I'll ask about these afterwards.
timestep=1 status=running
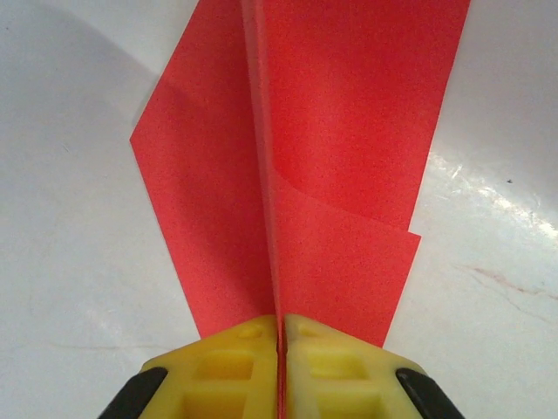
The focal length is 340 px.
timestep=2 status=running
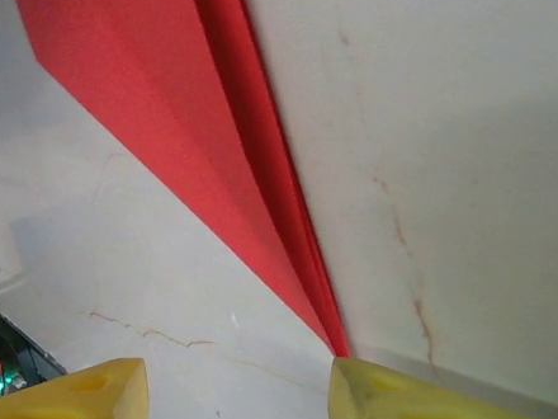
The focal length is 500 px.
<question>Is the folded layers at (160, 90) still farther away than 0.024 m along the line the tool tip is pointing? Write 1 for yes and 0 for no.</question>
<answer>1</answer>
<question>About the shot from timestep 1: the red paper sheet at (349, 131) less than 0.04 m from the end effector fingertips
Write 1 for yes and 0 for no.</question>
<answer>0</answer>
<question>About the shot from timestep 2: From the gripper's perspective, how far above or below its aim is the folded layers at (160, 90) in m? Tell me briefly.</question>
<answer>0.042 m up relative to the gripper axis.</answer>
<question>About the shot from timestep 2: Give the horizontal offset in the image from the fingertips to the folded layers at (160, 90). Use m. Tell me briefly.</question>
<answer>0.019 m to the left.</answer>
